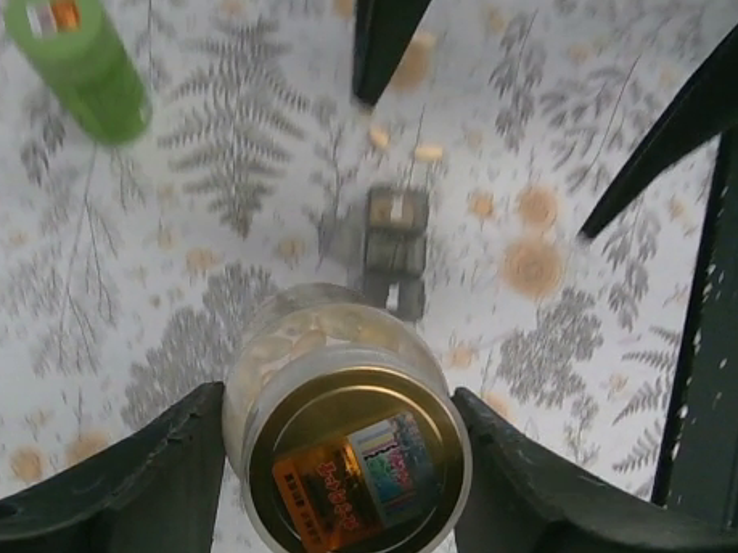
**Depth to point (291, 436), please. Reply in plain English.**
Looks like 102 millimeters.

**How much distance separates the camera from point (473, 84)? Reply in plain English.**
It's about 452 millimeters away.

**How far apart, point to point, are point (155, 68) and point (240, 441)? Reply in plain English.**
Straight line: 384 millimeters.

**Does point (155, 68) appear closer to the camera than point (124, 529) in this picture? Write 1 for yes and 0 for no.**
0

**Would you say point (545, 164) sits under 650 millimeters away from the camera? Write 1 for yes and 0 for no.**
1

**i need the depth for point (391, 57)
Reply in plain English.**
About 216 millimeters.

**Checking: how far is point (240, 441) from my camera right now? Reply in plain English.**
114 millimeters or so.

